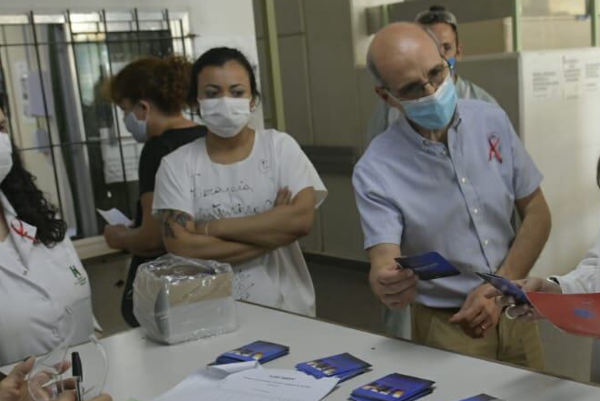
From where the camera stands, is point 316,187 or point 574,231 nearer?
point 316,187

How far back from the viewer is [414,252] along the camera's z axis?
226 centimetres

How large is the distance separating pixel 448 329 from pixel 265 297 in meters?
0.71

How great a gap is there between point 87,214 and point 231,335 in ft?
5.61

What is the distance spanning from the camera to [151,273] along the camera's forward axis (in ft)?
7.39

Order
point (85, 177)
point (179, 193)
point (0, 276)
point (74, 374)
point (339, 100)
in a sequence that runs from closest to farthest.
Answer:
point (74, 374) < point (0, 276) < point (179, 193) < point (85, 177) < point (339, 100)

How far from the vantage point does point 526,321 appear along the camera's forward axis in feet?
6.72

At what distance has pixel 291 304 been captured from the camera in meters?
2.66

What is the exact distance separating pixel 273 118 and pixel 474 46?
8.87 feet

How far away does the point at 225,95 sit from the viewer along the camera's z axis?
2663 millimetres

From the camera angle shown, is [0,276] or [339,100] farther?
[339,100]

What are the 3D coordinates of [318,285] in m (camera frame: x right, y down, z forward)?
(0.14, 0.62, 5.76)

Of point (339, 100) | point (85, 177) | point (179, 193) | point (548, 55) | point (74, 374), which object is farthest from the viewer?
point (339, 100)

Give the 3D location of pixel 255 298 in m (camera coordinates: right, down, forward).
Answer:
(-0.14, 0.32, 2.60)

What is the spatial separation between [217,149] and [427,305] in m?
0.94

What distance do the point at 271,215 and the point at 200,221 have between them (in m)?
0.25

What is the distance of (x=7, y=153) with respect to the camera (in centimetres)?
224

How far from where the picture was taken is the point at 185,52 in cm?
377

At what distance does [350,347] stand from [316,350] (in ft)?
0.29

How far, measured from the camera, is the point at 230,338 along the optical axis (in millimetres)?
2171

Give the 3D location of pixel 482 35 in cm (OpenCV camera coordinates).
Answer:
(160, -143, 694)

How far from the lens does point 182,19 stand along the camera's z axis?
3767 millimetres
